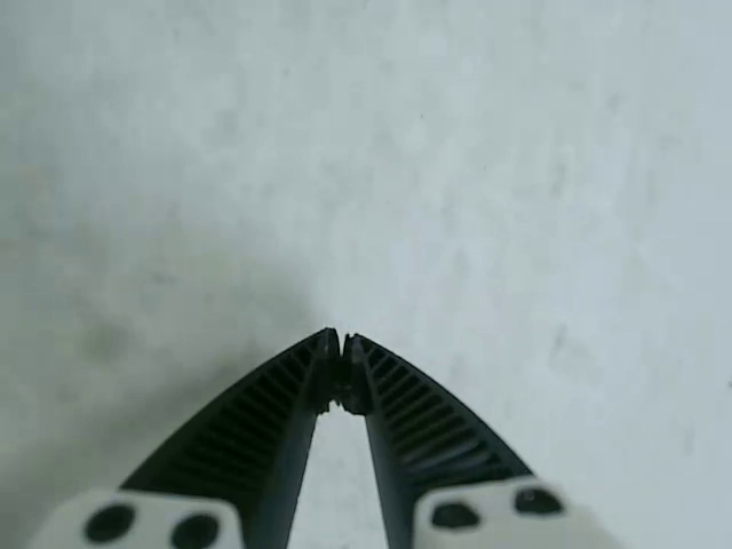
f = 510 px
Comparing how far the spot at pixel [427, 191] and the spot at pixel [78, 40] are from the camera, the farther is the spot at pixel [427, 191].
Seen from the camera, the spot at pixel [73, 451] lies at a depth of 12 cm.
Comparing how far the spot at pixel [681, 161] and the spot at pixel [112, 211] are from the camera, the nearer is the spot at pixel [112, 211].
The estimated distance from the spot at pixel [681, 161] to the spot at pixel [112, 211] is 20 cm.
